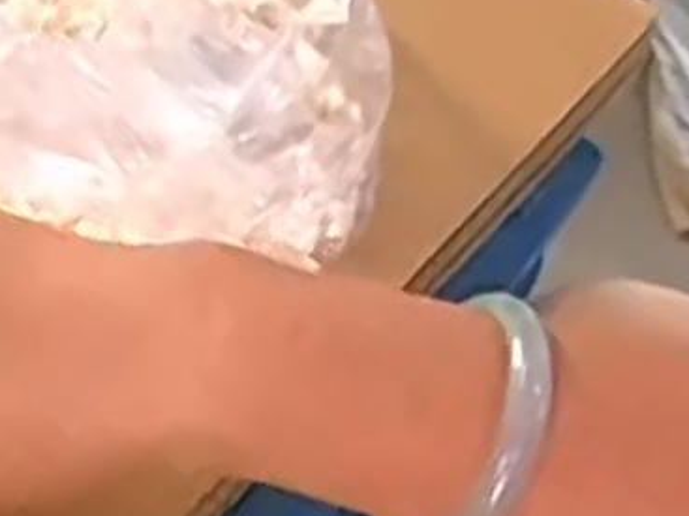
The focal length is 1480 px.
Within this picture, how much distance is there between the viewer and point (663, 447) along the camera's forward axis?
0.353m

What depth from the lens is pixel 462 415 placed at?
1.121 feet

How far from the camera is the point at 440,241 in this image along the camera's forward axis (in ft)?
1.540

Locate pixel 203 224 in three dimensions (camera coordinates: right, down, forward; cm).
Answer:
(-4.2, -1.0, 44.2)

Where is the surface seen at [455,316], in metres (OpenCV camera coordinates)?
(0.027, 0.014, 0.366)

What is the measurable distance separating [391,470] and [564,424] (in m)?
0.044

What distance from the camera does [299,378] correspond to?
12.75 inches

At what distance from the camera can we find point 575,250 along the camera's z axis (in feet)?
3.861

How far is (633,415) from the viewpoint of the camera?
35.5cm

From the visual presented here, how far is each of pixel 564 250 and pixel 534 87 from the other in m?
0.661

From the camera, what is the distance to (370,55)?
1.548 feet

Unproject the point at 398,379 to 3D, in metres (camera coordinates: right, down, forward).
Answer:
(0.012, 0.027, 0.336)

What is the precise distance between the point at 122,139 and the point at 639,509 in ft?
0.598

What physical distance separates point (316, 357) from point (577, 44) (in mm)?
252

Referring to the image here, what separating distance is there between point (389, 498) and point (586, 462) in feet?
0.154

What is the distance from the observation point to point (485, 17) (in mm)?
557

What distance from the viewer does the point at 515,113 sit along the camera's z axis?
1.707 feet
